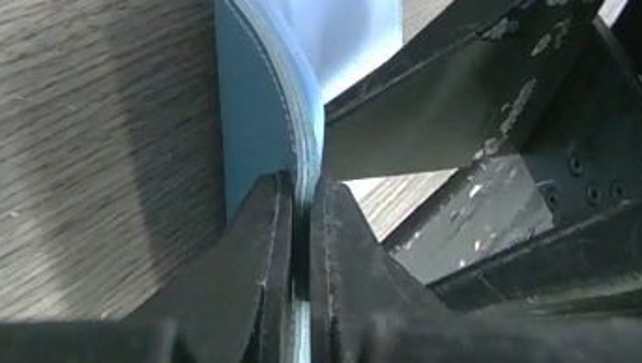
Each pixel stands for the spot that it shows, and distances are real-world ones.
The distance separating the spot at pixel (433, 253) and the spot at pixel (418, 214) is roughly 2.5 centimeters.
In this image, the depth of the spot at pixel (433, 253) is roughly 35.3 centimeters.
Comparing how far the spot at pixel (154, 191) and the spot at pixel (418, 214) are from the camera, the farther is the spot at pixel (418, 214).
